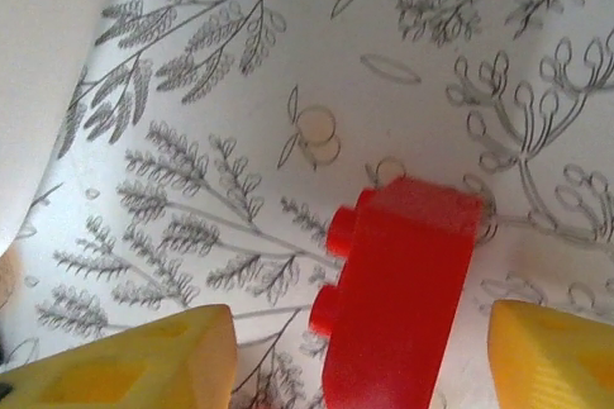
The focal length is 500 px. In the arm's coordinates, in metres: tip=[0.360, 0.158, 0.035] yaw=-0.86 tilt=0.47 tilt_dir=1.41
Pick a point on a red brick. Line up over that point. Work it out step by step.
Red brick: pixel (394, 299)
Where the gripper would land: (363, 328)
Offset right in the picture ~ 0.008 m
Offset up in the picture ~ 0.011 m
Picture right, in the arm's axes = (cos(yaw), sin(yaw)) = (cos(-0.86), sin(-0.86)) = (0.652, -0.758)
Picture up, in the arm's axes = (-sin(yaw), cos(yaw)) = (0.758, 0.652)
Move = offset right * picture right + offset up * picture up = 0.008 * (0.652, -0.758) + 0.011 * (0.758, 0.652) = (0.014, 0.001) m
New position = tip + move = (0.360, 0.158) + (0.014, 0.001) = (0.374, 0.159) m
Length of the move = sqrt(0.014**2 + 0.001**2) = 0.014 m
Lined up before moving (within 0.02 m)? 0.014 < 0.02, so yes
